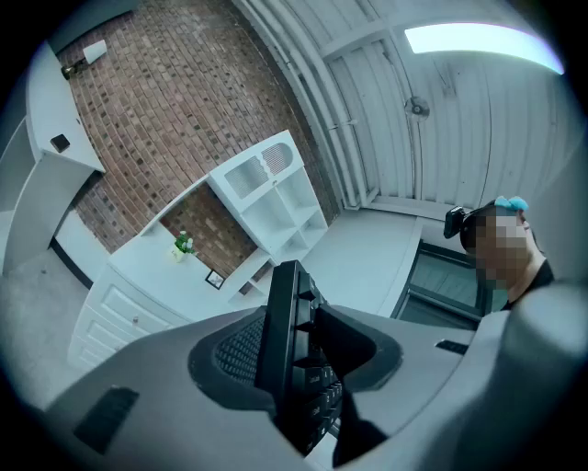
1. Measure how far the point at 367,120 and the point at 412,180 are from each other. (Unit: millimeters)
884 mm
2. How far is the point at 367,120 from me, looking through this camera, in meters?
1.175 m
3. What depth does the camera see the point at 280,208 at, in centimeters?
112.7 cm
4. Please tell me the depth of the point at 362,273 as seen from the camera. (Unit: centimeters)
125.7 cm
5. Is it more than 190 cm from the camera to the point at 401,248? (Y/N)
N
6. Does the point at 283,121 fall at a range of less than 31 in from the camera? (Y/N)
N
